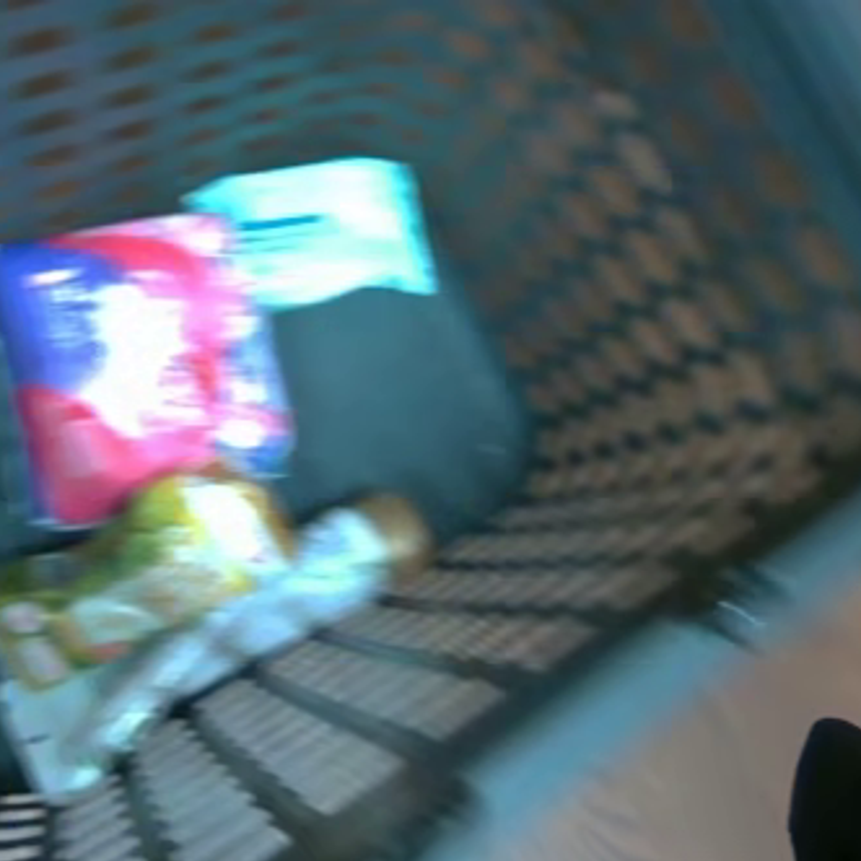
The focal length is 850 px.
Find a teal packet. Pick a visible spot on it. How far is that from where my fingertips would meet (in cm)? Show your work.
Where the fingertips would meet: pixel (332, 769), depth ≈ 9.5 cm
Teal packet: pixel (325, 216), depth ≈ 45.7 cm
Ahead = object depth - fingertip depth = 45.7 - 9.5 = 36.2 cm
Right of the fingertips ≈ -0.8 cm
Down from the fingertips ≈ -17.2 cm
Straight-line distance = √(ahead² + right² + down²) = √(36.2² + (-0.8)² + (-17.2)²) = 40.1 cm
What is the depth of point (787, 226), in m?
0.316
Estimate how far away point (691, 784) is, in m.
0.519
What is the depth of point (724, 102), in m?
0.323
